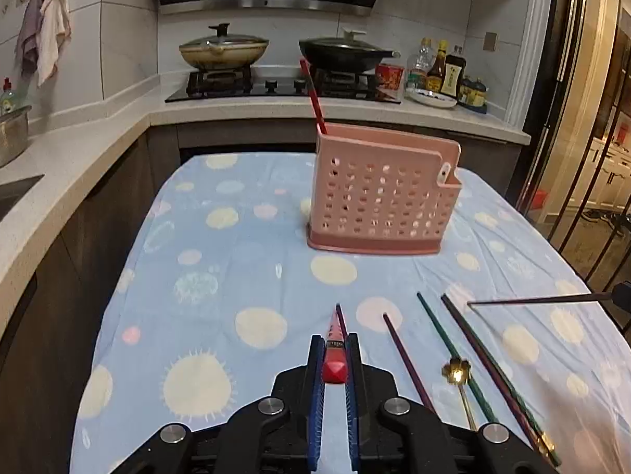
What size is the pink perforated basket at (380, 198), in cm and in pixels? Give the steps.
Actual span ≈ 15.9 cm
Edge pixels: (380, 253), (392, 130)
Span in pixels = √((392 - 380)² + (253 - 130)²) = 124 px
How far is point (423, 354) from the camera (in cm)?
29.7
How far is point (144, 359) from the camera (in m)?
0.247
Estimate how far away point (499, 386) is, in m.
0.270
